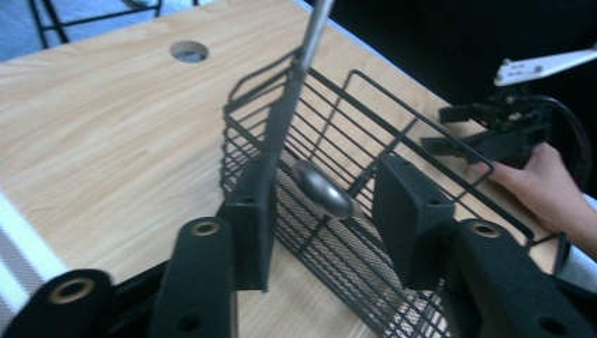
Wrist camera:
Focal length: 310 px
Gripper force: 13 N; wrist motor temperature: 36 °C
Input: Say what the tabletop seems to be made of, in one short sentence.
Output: The tabletop seems to be made of light wood or a wood-look laminate.
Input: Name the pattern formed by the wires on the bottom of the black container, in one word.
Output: mesh
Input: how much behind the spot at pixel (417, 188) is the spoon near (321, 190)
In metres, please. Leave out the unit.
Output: 0.091
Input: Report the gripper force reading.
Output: 13 N
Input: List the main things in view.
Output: wire basket, spoon, table, hand, gripper fingers
